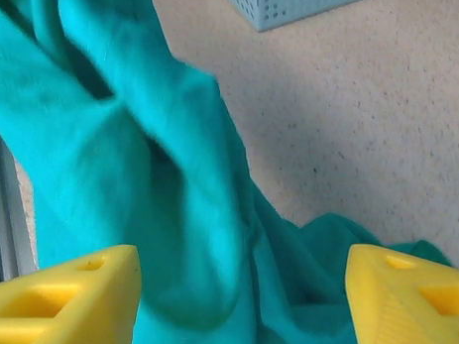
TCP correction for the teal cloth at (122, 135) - Left: 0.036 m, up: 0.017 m
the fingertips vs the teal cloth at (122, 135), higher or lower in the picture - Lower
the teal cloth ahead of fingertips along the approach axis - 0.034 m
